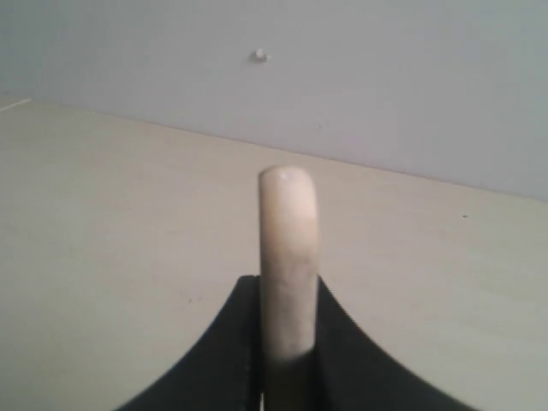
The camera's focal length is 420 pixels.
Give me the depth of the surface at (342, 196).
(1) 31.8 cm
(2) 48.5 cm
2

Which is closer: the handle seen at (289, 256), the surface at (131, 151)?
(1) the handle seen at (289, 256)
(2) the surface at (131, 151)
1

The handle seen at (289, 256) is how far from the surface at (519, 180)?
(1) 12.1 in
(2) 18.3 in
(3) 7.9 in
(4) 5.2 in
2

